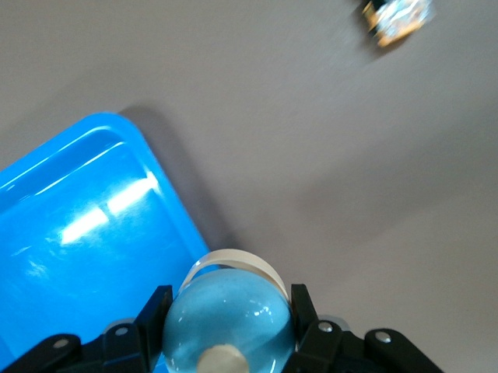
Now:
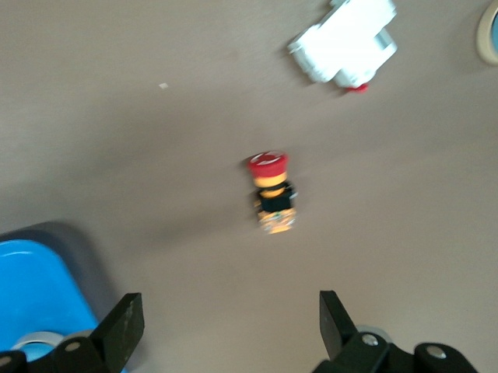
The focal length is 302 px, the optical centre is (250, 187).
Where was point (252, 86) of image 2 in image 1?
out of view
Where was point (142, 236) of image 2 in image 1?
[228, 106]
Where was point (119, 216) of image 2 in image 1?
[198, 84]
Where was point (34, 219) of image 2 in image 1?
[113, 109]
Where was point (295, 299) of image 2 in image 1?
[453, 171]
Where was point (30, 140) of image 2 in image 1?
[100, 13]
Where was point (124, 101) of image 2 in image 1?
out of view
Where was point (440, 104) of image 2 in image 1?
out of view
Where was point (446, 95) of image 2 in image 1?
out of view
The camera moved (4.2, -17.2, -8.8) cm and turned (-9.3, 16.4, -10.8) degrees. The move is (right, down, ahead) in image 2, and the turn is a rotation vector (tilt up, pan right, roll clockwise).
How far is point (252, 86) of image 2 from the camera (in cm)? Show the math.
Match in image 1: out of view, so can't triangulate
Depth ≈ 28.4 cm
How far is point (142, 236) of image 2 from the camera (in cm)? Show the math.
Match in image 1: (228, 106)
Lens distortion: small
With the camera's turn undone = (228, 106) rotated by (9.3, -16.4, 10.8) degrees = (156, 32)
Shift in y = 32 - 236 = -204 px
Pixels from centre = 32 - 187 = -155 px
Depth = (focal length × move down - pixels from centre × move ahead) / shift = (302 × (-17.2) - (-155) × (-8.8)) / (-204) = (-5194.4 - 1364) / (-204) = -6558.4 / (-204) = 32.1 cm
